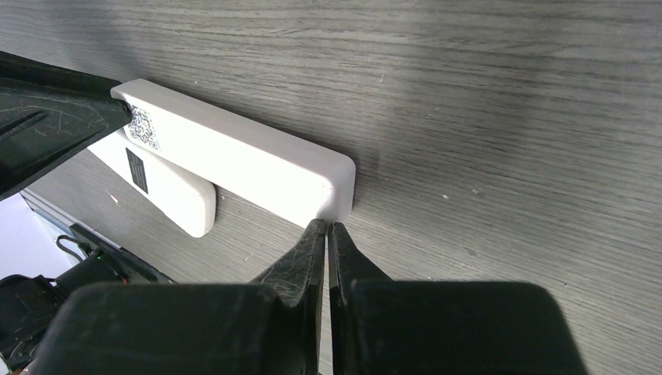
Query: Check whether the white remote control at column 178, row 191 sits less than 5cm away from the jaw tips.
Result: No.
